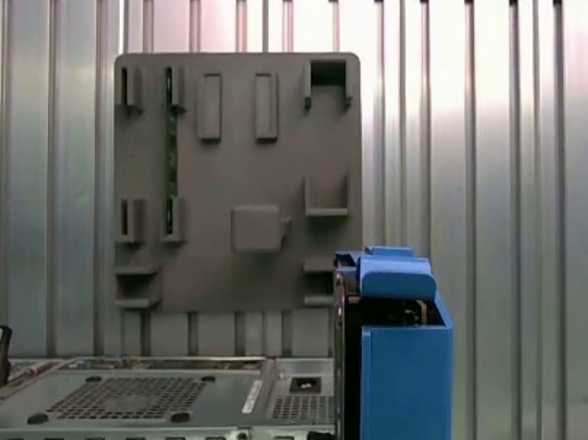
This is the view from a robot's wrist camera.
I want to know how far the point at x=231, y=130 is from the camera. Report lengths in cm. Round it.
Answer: 49 cm or so.
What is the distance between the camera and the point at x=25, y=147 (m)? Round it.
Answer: Its depth is about 0.51 m.
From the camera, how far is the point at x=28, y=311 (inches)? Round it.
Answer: 20 in from the camera.
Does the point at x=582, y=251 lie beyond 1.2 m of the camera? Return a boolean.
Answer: False
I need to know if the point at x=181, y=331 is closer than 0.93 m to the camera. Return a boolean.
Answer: True
